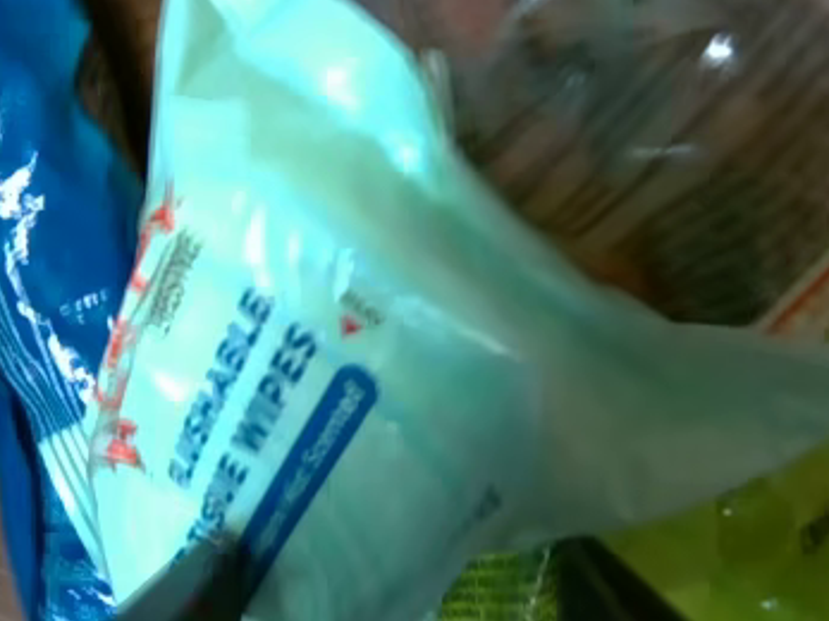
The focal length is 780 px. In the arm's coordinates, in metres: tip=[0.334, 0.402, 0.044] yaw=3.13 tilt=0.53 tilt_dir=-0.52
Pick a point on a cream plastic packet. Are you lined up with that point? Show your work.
Cream plastic packet: at (395, 404)
Spot straight below the gripper: (395, 576)
Error right in the image ≈ 0.007 m
Error up in the image ≈ 0.026 m
Image right, in the arm's axes = (cos(yaw), sin(yaw)) = (cos(3.13), sin(3.13)) = (-1.000, 0.012)
Image up, in the arm's axes = (-sin(yaw), cos(yaw)) = (-0.012, -1.000)
Move = error right × image right + error up × image up = 0.007 × (-1.000, 0.012) + 0.026 × (-0.012, -1.000) = (-0.007, -0.026) m
Goal = tip + move = (0.334, 0.402) + (-0.007, -0.026) = (0.327, 0.376) m
Distance to move = √((-0.007)² + (-0.026)²) = 0.027 m
Lined up (within 0.02 m)? 0.027 ≥ 0.02, so no
